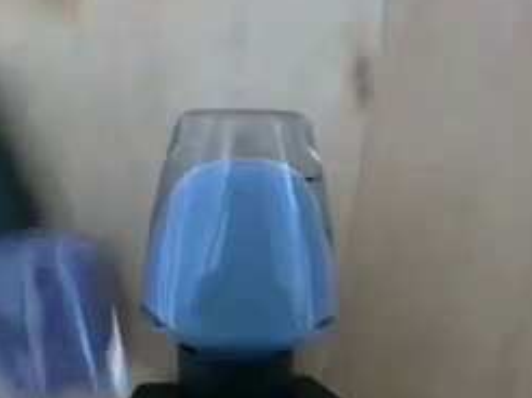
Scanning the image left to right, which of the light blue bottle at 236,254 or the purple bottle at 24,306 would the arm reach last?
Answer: the light blue bottle
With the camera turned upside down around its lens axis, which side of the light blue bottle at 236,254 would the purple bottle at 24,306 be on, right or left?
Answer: right
